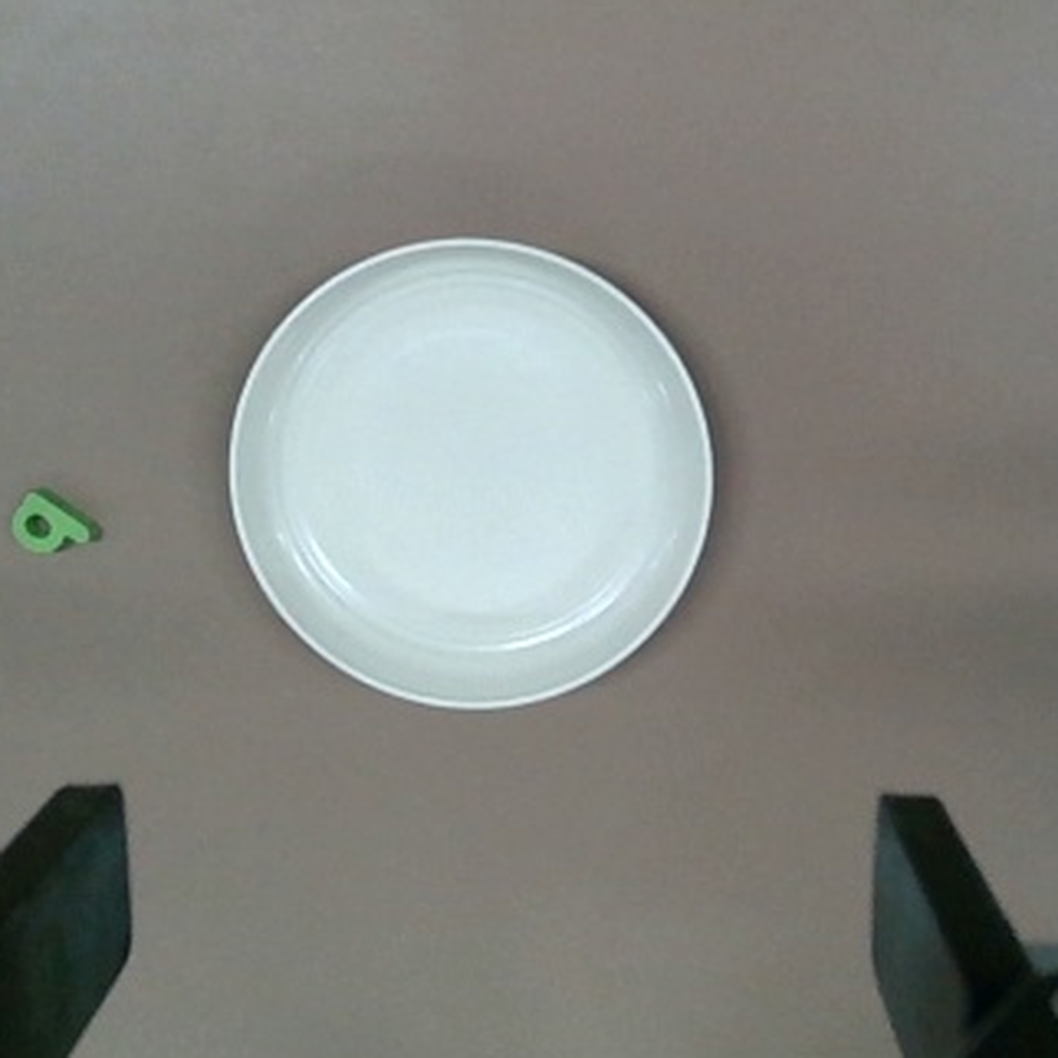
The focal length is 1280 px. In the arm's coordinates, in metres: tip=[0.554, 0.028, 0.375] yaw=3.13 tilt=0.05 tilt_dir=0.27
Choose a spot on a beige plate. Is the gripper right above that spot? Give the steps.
Beige plate: at (471, 474)
Going straight down, the gripper lands at: (604, 387)
Error right in the image ≈ -0.057 m
Error up in the image ≈ -0.038 m
Image right, in the arm's axes = (cos(yaw), sin(yaw)) = (cos(3.13), sin(3.13)) = (-1.000, 0.012)
Image up, in the arm's axes = (-sin(yaw), cos(yaw)) = (-0.012, -1.000)
Move = error right × image right + error up × image up = -0.057 × (-1.000, 0.012) + (-0.038) × (-0.012, -1.000) = (0.057, 0.037) m
New position = tip + move = (0.554, 0.028) + (0.057, 0.037) = (0.611, 0.065) m
Distance to move = √(0.057² + 0.037²) = 0.068 m
Lined up (within 0.02 m)? 0.068 ≥ 0.02, so no
